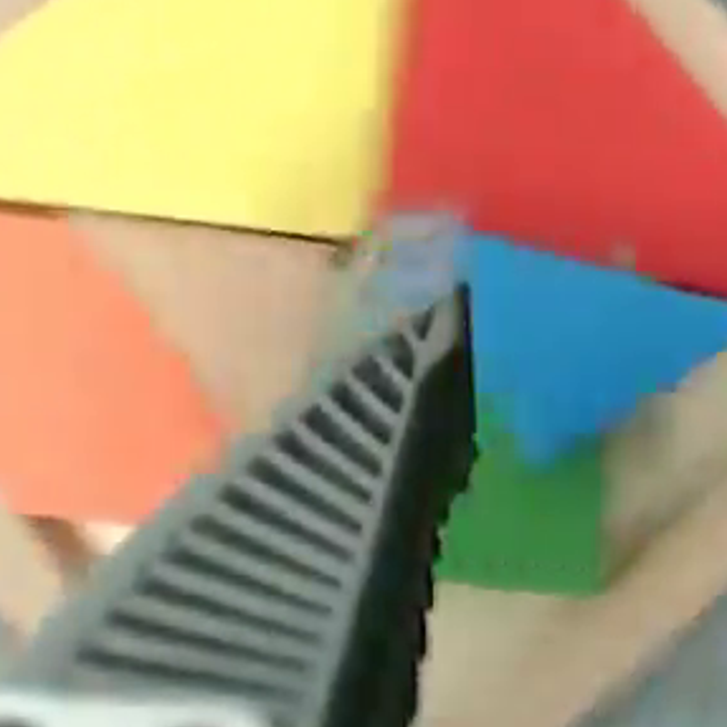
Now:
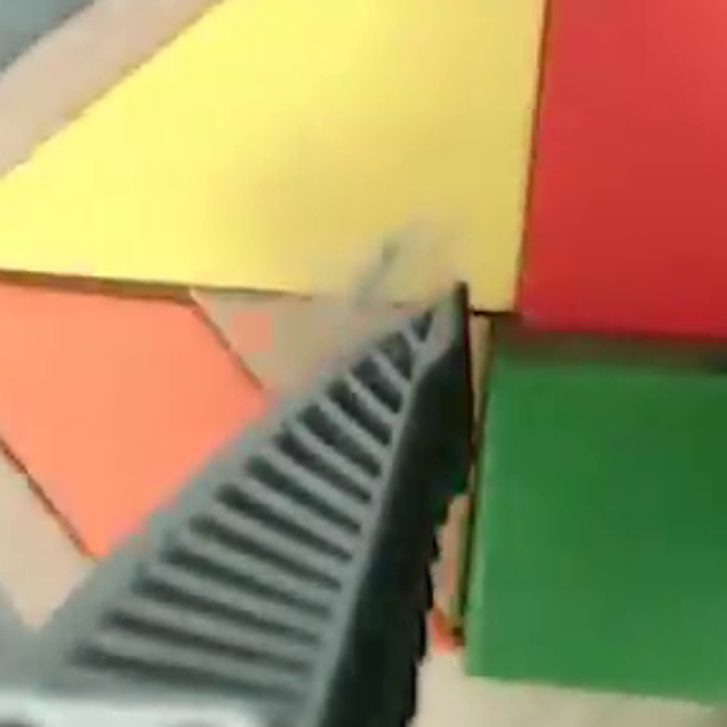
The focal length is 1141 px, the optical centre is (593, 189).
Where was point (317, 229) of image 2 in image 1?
[183, 167]
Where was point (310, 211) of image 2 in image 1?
[177, 151]
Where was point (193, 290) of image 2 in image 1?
[64, 218]
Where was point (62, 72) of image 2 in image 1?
out of view
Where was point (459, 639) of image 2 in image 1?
hidden
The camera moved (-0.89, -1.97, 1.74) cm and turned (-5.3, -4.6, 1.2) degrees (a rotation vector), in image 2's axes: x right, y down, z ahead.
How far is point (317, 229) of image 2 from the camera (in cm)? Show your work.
Match in image 1: (183, 167)
Lens distortion: small
Corrected for the turn = (183, 167) rotated by (5.3, 4.6, -1.2) degrees = (280, 70)
Disparity in y = 70 − 229 = -159 px
Pixels from centre = 70 − 189 = -119 px
Depth = (focal length × move down − pixels from centre × move ahead) / disparity = (1141 × (-1.97) − (-119) × 1.74) / (-159) = (-2247.77 − (-207.06)) / (-159) = -2040.71 / (-159) = 12.8 cm
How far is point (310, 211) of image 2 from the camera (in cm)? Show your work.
Match in image 1: (177, 151)
Lens distortion: small
Corrected for the turn = (177, 151) rotated by (5.3, 4.6, -1.2) degrees = (274, 55)
Disparity in y = 55 − 211 = -156 px
Pixels from centre = 55 − 189 = -134 px
Depth = (focal length × move down − pixels from centre × move ahead) / disparity = (1141 × (-1.97) − (-134) × 1.74) / (-156) = (-2247.77 − (-233.16)) / (-156) = -2014.61 / (-156) = 12.9 cm
